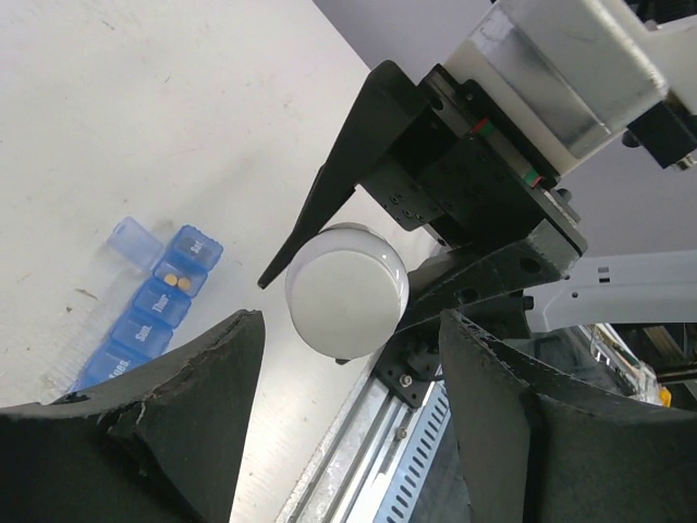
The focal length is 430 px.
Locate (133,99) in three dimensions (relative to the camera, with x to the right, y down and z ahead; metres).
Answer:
(-0.200, -0.154, 0.393)

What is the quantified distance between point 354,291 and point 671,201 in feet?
2.065

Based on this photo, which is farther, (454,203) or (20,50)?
(20,50)

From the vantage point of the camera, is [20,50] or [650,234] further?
[650,234]

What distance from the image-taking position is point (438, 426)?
48.1 cm

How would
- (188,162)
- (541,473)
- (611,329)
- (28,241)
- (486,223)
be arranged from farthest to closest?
(611,329) → (188,162) → (28,241) → (486,223) → (541,473)

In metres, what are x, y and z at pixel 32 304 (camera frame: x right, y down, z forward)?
(-0.225, 0.028, 0.300)

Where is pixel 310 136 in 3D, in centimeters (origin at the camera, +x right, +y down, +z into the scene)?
(-4.5, -15.3, 50.5)

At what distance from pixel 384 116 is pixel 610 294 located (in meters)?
0.301

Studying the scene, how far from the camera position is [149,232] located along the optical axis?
13.18 inches

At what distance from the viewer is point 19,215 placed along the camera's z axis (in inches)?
12.30

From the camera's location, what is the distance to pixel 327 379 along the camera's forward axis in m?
0.416

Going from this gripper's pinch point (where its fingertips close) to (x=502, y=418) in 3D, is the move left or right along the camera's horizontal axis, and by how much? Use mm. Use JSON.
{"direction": "right", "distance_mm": 30}

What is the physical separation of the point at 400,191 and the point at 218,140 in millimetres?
287

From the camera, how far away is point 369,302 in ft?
0.501

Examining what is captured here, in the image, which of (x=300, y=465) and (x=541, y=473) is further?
(x=300, y=465)

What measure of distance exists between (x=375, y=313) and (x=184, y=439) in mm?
84

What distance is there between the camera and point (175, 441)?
0.078 metres

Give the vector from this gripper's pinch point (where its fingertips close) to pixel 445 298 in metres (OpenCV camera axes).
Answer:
(0.043, -0.004, 0.040)

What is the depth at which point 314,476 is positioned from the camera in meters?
0.379

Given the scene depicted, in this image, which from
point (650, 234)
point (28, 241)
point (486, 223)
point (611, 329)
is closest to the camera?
point (486, 223)

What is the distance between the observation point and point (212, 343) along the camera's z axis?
0.105m

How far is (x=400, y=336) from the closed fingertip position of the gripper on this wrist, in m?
0.340

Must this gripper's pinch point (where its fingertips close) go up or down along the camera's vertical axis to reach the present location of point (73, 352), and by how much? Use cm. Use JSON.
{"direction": "down", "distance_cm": 4.5}

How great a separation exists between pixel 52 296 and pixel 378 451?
12.50 inches

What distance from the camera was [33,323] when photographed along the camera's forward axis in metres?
0.297

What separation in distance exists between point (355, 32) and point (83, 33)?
14.73 inches
